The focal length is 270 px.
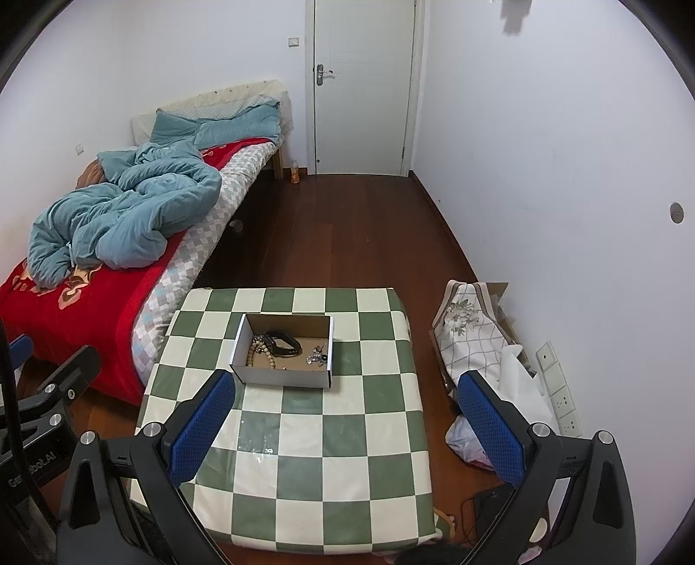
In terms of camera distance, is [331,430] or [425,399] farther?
[425,399]

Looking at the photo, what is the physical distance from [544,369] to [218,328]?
1004 millimetres

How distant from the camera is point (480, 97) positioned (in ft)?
3.12

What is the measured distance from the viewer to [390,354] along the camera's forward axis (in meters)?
0.54

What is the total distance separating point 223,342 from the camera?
0.55 metres

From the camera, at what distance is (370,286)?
52.45 inches

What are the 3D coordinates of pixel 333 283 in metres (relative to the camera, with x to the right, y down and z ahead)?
(-0.060, -0.058, 1.341)

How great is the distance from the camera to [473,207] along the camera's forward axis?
1.25m

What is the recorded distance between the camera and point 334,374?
50.9 centimetres

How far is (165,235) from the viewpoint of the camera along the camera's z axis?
0.70 metres

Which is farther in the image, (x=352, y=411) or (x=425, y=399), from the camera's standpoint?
(x=425, y=399)

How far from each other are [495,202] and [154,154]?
1.83 metres

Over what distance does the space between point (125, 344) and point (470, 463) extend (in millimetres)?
1071

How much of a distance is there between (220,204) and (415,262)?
1058 millimetres

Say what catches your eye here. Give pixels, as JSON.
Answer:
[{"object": "beaded bracelet", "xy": [260, 347]}]

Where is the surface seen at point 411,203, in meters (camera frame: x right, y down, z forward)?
(0.517, -0.723, 1.978)

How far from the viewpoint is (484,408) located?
85 millimetres

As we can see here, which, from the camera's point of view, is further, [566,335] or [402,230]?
[402,230]
